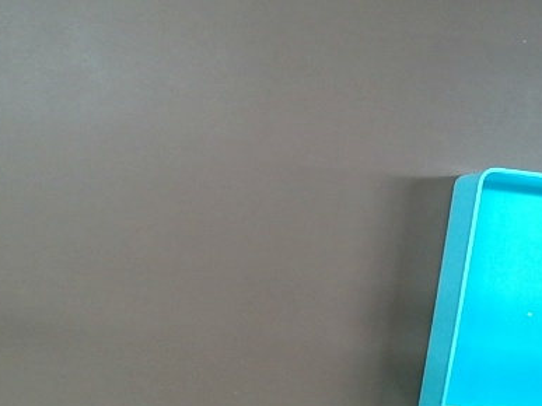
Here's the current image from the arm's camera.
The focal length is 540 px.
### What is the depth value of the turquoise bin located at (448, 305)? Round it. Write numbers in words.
fifty-five centimetres

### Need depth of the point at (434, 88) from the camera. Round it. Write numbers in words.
fifty-eight centimetres

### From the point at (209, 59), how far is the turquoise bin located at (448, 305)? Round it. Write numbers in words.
thirty-six centimetres

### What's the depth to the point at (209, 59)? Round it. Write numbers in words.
fifty-nine centimetres

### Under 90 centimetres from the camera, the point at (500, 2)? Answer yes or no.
yes

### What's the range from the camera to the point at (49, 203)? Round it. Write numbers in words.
sixty centimetres

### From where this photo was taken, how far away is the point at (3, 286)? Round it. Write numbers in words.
sixty-one centimetres

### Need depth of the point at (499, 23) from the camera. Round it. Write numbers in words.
fifty-eight centimetres

